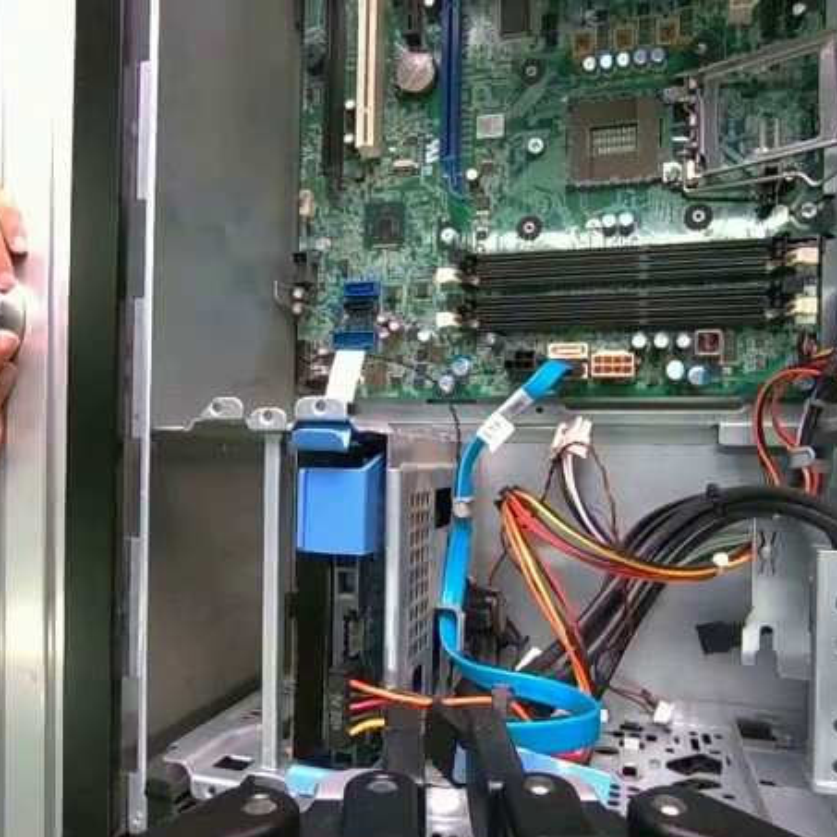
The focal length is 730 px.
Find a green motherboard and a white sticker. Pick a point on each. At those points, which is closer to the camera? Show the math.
Green motherboard: at (499, 217), depth ≈ 35.1 cm
White sticker: at (348, 361), depth ≈ 31.3 cm
Comparison: 31.3 < 35.1
Answer: white sticker
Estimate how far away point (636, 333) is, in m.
0.33
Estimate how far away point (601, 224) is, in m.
0.33
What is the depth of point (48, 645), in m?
0.45
